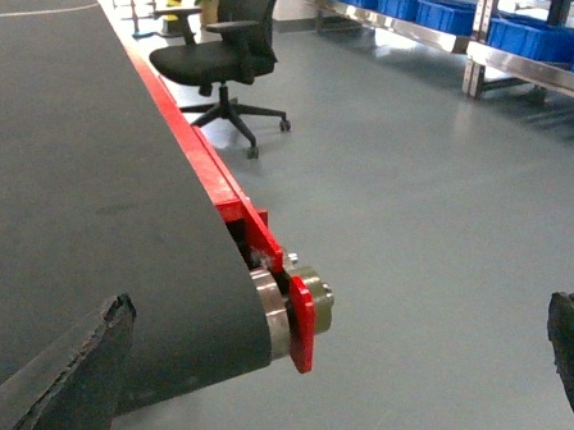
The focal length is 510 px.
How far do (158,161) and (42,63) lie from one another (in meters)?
0.525

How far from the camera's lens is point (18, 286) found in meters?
0.438

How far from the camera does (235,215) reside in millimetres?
558

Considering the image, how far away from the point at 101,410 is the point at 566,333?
0.273ft

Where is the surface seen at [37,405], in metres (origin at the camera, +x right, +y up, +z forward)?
(-0.034, -0.026, 0.071)

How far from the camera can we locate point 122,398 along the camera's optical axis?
0.401 m

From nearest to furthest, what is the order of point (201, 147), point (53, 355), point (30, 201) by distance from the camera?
point (53, 355) → point (30, 201) → point (201, 147)

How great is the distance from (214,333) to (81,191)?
26.2 cm

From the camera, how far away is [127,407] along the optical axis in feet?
1.347

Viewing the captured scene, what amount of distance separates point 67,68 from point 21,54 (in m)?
0.158

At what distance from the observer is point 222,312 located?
1.411 feet

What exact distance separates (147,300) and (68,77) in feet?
2.157

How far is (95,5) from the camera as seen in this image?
1471mm

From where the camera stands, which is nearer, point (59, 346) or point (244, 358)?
point (59, 346)

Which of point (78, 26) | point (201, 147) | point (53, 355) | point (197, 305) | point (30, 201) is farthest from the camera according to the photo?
point (78, 26)

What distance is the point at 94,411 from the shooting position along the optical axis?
0.278 ft

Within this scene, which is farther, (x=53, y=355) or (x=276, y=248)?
(x=276, y=248)

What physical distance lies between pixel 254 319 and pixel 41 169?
36.0cm

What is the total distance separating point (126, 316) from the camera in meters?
0.097

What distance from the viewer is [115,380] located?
93 millimetres

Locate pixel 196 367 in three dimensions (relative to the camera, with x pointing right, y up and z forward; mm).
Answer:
(-72, -123, 417)

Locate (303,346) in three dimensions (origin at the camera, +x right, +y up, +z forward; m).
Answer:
(0.014, -0.117, 0.460)

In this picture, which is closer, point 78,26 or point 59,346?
point 59,346
